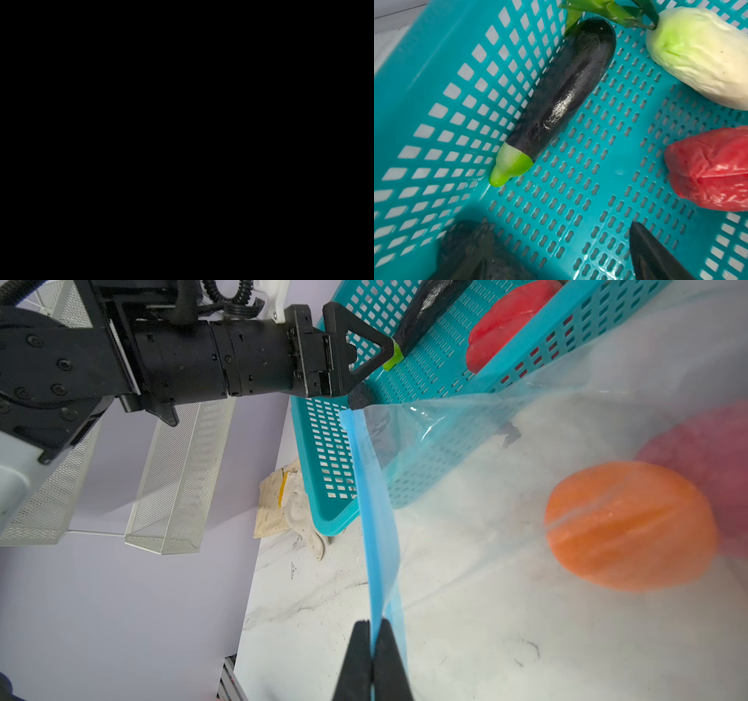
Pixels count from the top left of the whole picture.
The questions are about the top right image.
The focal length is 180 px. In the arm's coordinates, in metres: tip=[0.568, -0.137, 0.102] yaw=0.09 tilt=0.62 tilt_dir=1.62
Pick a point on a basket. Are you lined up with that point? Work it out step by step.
Basket: pixel (394, 97)
Going straight down, the gripper lands at: (559, 203)
Gap right in the picture ≈ -0.064 m
Gap up in the picture ≈ 0.058 m
Picture right, in the arm's axes = (cos(yaw), sin(yaw)) = (cos(0.09), sin(0.09)) = (0.996, 0.090)
Picture up, in the arm's axes = (-sin(yaw), cos(yaw)) = (-0.090, 0.996)
Move = gap right × picture right + gap up × picture up = -0.064 × (0.996, 0.090) + 0.058 × (-0.090, 0.996) = (-0.069, 0.052) m
Target = tip + move = (0.568, -0.137) + (-0.069, 0.052) = (0.499, -0.085) m
Distance to move = √((-0.069)² + 0.052²) = 0.086 m
Lined up (within 0.02 m)? 0.086 ≥ 0.02, so no
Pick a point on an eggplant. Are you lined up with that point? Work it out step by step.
Eggplant: pixel (562, 89)
Going straight down, the gripper lands at: (559, 203)
Gap right in the picture ≈ 0.001 m
Gap up in the picture ≈ 0.086 m
Picture right, in the arm's axes = (cos(yaw), sin(yaw)) = (cos(0.09), sin(0.09)) = (0.996, 0.090)
Picture up, in the arm's axes = (-sin(yaw), cos(yaw)) = (-0.090, 0.996)
Move = gap right × picture right + gap up × picture up = 0.001 × (0.996, 0.090) + 0.086 × (-0.090, 0.996) = (-0.007, 0.086) m
Target = tip + move = (0.568, -0.137) + (-0.007, 0.086) = (0.561, -0.051) m
Distance to move = √((-0.007)² + 0.086²) = 0.086 m
Lined up (within 0.02 m)? 0.086 ≥ 0.02, so no
